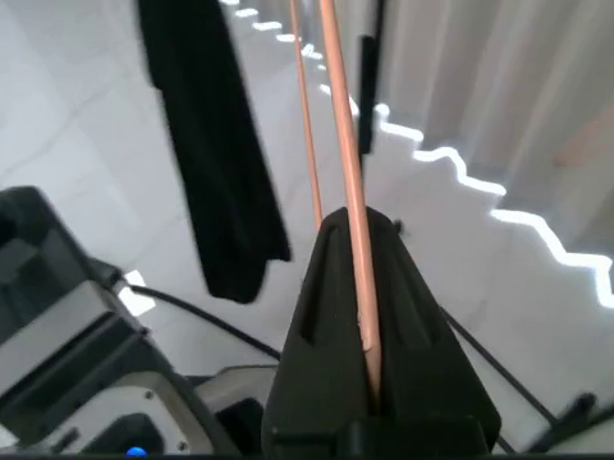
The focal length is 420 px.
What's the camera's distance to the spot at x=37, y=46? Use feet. approx. 7.1 ft
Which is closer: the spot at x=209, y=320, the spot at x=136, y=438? the spot at x=136, y=438
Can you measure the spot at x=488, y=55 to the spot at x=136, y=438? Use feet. approx. 4.3 ft
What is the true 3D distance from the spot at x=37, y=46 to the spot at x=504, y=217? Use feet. approx. 7.8 ft
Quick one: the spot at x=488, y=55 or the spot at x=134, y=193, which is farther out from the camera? the spot at x=134, y=193
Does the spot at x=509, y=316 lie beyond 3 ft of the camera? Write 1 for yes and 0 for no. 1
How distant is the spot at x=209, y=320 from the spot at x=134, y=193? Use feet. approx. 2.0 ft
